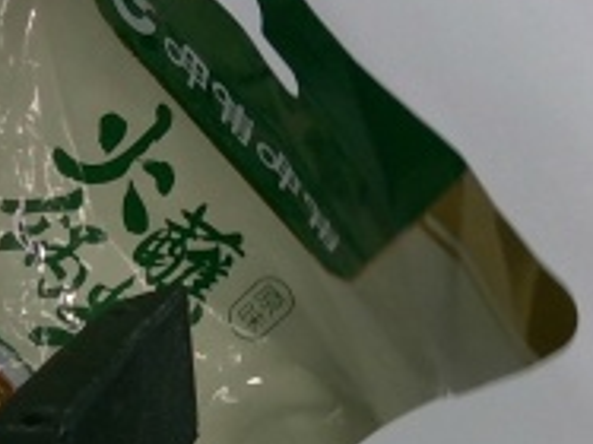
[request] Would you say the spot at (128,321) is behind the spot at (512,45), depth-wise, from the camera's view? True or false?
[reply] False.
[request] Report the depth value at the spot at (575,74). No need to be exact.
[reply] Around 296 millimetres.
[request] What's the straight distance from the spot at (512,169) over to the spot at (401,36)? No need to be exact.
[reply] Around 73 millimetres.
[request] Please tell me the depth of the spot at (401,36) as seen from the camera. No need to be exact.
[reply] Around 289 millimetres.
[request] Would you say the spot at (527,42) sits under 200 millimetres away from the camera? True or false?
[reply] False.
